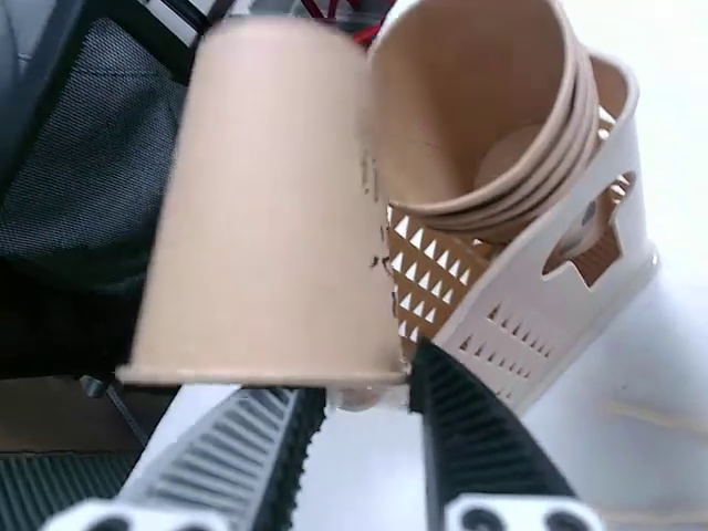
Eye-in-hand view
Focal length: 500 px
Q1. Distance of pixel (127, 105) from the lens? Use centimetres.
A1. 53.4 centimetres

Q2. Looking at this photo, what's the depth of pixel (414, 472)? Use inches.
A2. 11.4 inches

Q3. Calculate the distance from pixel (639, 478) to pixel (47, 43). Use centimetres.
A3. 52.0 centimetres

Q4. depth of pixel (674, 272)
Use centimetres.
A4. 25.2 centimetres

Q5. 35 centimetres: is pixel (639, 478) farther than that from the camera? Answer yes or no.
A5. No

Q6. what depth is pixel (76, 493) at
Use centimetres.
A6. 76.7 centimetres

